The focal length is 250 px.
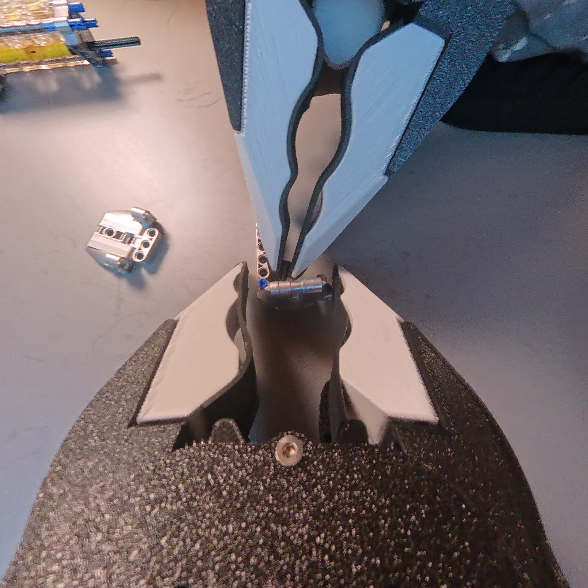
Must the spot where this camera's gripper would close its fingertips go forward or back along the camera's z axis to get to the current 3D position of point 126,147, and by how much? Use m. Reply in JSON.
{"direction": "forward", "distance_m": 0.025}

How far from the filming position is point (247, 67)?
85mm

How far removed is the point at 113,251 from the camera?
0.490 ft

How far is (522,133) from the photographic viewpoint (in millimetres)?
192

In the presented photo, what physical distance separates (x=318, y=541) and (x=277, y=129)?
0.382 ft

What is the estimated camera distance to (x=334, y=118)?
0.191 meters

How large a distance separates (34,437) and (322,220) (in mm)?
186

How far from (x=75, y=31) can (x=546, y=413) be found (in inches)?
14.96

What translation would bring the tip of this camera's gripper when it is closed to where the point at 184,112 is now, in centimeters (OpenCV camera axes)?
(-8.3, -12.3, 3.5)

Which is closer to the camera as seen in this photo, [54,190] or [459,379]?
[459,379]

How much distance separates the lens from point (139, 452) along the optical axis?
55 mm

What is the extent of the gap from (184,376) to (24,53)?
0.866 feet

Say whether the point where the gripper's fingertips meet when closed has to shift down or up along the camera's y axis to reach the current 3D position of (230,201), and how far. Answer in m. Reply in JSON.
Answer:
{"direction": "up", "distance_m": 0.049}

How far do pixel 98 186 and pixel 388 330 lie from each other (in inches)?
8.09

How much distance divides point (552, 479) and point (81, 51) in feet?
1.306

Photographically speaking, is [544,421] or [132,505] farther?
[544,421]

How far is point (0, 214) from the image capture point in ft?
0.529

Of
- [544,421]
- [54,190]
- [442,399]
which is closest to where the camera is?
[442,399]

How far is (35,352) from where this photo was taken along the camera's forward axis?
0.462 ft

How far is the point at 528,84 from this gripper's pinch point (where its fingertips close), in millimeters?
218

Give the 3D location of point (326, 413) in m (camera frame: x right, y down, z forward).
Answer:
(0.018, 0.067, 0.138)

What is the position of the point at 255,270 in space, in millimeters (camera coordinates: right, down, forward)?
(-25, -15, 158)

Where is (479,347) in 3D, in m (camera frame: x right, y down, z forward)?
(0.112, 0.032, 0.149)

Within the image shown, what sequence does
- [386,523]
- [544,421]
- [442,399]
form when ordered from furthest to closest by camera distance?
[544,421], [442,399], [386,523]

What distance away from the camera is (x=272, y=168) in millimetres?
101

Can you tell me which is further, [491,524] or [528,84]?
[528,84]

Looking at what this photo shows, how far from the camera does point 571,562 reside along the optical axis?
12.3cm
